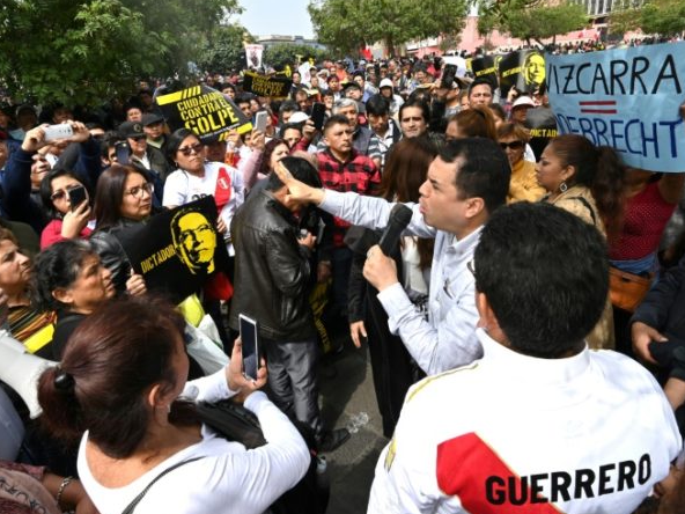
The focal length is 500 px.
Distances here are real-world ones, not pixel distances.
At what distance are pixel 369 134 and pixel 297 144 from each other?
86cm

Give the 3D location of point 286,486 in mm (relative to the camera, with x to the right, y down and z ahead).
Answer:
(-163, 664, 1437)

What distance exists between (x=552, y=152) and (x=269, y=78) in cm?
661

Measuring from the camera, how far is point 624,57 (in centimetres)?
283

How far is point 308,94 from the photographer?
35.6ft

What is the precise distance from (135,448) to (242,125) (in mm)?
4753

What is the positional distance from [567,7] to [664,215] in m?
55.3

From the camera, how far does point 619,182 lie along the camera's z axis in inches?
110

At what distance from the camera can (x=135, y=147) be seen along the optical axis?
528cm

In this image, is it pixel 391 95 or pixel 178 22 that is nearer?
pixel 178 22

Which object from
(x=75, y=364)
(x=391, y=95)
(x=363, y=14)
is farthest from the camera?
(x=363, y=14)

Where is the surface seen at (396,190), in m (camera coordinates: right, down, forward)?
(0.35, -0.43, 3.26)

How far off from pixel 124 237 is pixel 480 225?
1.94 meters

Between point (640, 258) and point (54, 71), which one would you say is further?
point (54, 71)

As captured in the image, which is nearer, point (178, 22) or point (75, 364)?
point (75, 364)

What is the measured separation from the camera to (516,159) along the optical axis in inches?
163

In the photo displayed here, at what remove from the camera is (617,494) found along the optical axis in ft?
3.84

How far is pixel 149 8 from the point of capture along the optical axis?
733 centimetres

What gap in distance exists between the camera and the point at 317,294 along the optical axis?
3.91 m

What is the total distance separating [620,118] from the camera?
2895mm

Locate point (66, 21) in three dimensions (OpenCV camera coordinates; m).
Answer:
(-3.46, -2.95, 6.15)

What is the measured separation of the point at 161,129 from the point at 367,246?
12.9 feet

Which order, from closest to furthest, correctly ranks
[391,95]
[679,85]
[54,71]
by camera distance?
[679,85] < [54,71] < [391,95]
